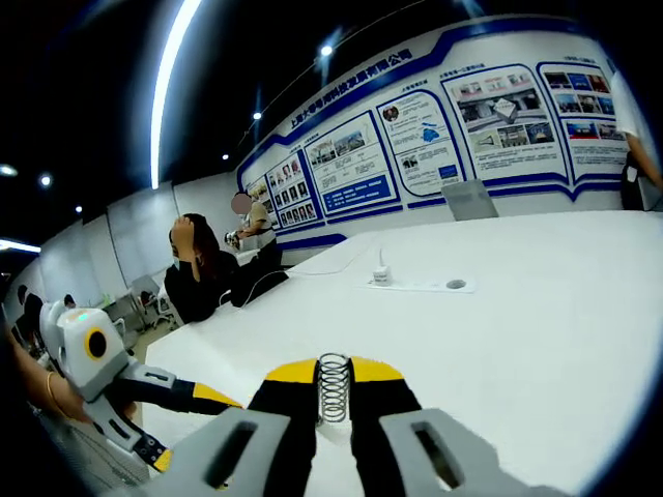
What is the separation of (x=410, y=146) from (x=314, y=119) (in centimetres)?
138.0

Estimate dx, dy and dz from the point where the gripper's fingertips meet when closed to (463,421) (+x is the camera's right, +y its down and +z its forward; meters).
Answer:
(0.116, 0.095, 0.007)

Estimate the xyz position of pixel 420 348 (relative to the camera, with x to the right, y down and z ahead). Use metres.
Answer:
(0.115, 0.126, 0.262)

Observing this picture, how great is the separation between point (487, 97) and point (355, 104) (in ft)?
4.69

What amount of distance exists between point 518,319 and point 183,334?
2.626 feet

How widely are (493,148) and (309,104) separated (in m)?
2.30

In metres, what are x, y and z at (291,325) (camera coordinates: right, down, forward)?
(-0.092, 0.146, 0.434)

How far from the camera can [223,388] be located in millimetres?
269

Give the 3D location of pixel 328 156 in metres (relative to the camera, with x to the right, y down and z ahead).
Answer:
(-0.085, -1.263, 2.576)

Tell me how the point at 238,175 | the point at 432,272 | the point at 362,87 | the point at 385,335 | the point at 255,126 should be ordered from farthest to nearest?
the point at 238,175 → the point at 255,126 → the point at 362,87 → the point at 432,272 → the point at 385,335

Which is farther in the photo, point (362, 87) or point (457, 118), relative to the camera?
point (362, 87)

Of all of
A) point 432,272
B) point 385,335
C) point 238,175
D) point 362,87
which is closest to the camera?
point 385,335

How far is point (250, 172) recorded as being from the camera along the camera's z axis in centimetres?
393.1

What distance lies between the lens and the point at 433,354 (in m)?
0.24

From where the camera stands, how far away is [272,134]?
307.7 centimetres

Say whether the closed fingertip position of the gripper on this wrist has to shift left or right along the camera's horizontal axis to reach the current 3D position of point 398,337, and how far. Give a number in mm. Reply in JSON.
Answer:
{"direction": "right", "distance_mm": 91}

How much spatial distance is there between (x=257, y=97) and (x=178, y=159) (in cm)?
206.3

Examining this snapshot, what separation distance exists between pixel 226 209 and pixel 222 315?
4517 millimetres

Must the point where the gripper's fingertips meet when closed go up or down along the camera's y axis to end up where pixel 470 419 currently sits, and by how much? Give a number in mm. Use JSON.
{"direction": "down", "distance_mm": 93}

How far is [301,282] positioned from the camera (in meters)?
0.70

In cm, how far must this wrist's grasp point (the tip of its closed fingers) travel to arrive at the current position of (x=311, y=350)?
23.4

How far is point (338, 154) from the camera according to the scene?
2.48 m

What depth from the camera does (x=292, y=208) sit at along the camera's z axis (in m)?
3.46

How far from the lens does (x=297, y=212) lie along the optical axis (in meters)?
3.42

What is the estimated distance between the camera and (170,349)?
43.8cm

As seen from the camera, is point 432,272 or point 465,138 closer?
point 432,272

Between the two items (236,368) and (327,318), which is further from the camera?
(327,318)
